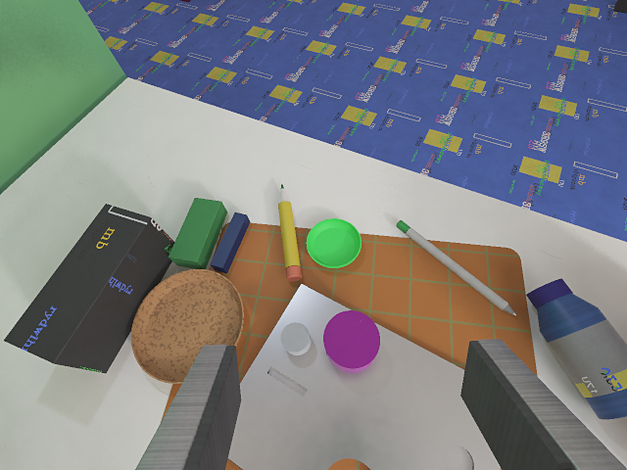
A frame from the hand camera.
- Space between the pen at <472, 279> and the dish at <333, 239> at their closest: 4.0 cm
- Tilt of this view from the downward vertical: 29°
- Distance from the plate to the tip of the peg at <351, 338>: 2.7 cm
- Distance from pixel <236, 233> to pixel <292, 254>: 6.3 cm
